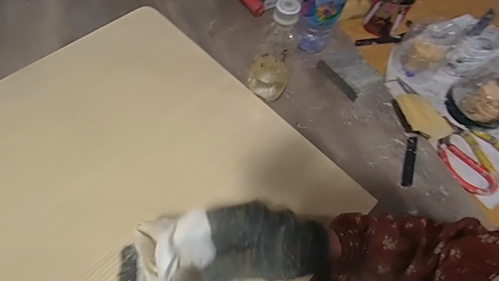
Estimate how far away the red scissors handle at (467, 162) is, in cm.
45.3
